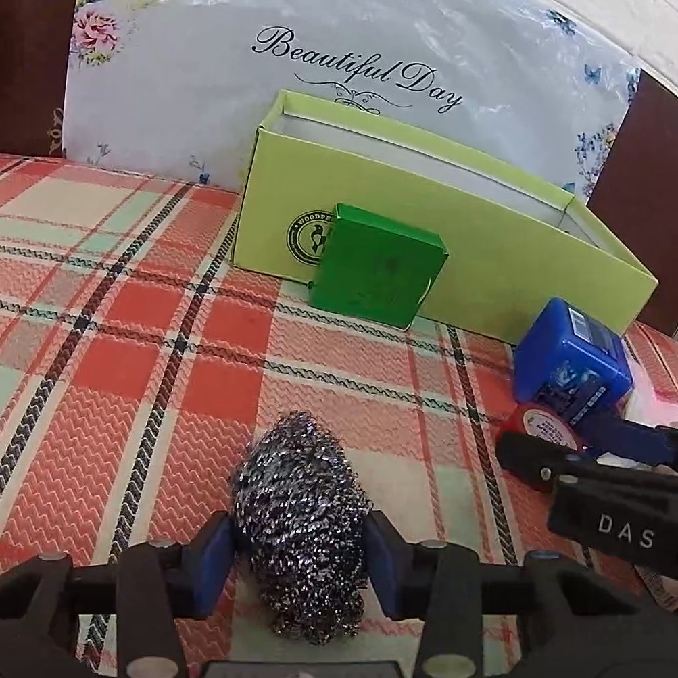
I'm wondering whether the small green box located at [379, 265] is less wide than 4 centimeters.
No.
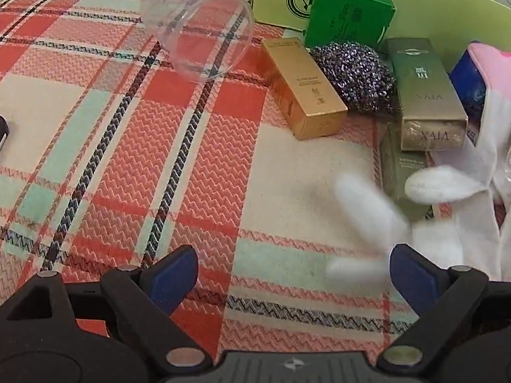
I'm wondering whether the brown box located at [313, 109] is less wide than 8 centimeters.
Yes.
